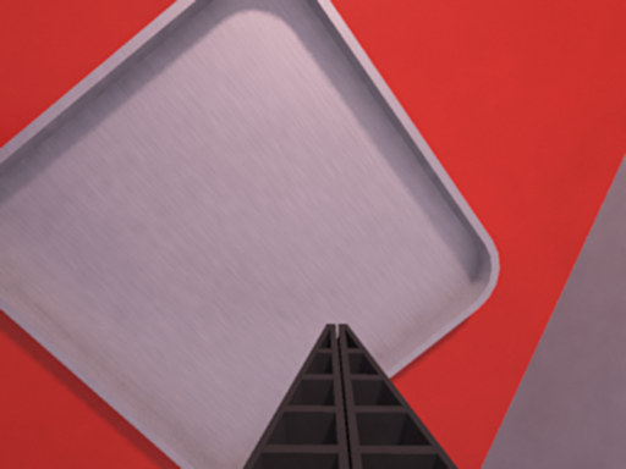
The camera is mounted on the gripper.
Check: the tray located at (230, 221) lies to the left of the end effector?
yes

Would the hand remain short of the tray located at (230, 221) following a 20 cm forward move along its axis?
no

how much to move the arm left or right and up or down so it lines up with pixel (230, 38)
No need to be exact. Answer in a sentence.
Depth aside, aligning with pixel (230, 38) needs a move of 7 cm left and 13 cm up.

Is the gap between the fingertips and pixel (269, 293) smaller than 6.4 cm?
no

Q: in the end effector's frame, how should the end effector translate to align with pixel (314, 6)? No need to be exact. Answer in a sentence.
The gripper is lined up with pixel (314, 6) once it moves 1 cm left and 15 cm up.

